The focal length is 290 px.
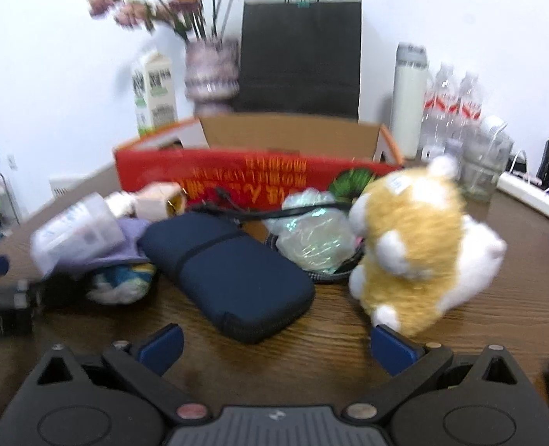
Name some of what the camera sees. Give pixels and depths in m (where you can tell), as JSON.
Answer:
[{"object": "clear crumpled bag", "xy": [312, 235]}, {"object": "white flask", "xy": [409, 99], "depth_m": 0.465}, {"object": "open red cardboard box", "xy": [254, 172], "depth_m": 0.264}, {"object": "yellow-and-white plush toy", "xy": [413, 250], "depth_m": 0.122}, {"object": "white plastic bottle", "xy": [79, 227], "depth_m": 0.201}, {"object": "navy pouch", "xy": [231, 273], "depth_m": 0.167}]

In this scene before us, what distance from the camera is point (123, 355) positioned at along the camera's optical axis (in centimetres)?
7.3

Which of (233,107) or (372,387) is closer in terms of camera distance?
(372,387)

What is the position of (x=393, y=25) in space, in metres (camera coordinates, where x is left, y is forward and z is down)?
(-0.264, 0.509, -0.464)

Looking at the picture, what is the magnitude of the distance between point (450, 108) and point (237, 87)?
478 millimetres

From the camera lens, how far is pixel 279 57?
52.6 cm

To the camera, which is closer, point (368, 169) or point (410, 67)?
point (368, 169)

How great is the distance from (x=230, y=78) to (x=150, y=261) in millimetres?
522

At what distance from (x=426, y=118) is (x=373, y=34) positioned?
23.0cm

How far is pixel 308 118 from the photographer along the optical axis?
17.32 inches

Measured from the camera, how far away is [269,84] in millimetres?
558

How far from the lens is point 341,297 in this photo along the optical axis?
192 mm

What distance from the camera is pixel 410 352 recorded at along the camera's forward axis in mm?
86

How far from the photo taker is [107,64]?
710 mm

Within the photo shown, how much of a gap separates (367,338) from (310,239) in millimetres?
73

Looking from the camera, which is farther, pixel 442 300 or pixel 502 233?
pixel 502 233

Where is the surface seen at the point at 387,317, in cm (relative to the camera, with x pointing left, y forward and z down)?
(-6.2, 14.3, 5.0)

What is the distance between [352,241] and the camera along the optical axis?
7.59 inches
